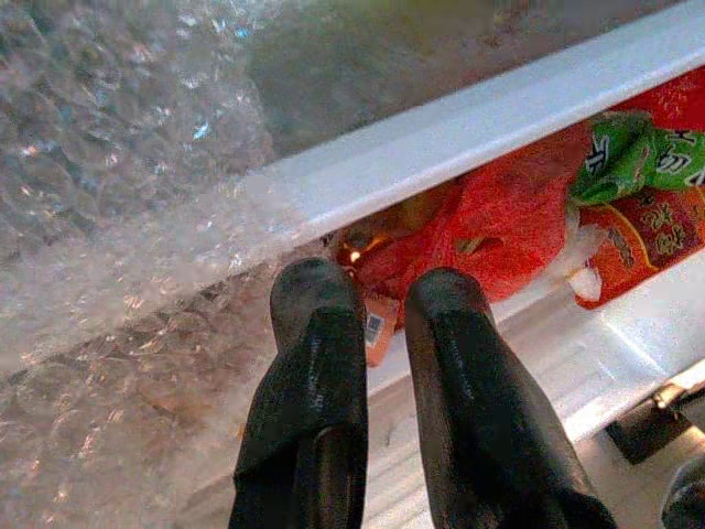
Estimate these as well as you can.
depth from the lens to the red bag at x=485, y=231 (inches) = 11.5
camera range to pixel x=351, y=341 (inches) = 2.8
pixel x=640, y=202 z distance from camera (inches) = 13.4
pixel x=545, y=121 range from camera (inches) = 6.7
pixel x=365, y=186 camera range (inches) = 5.9
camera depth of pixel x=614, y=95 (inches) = 7.0
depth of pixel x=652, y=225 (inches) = 13.5
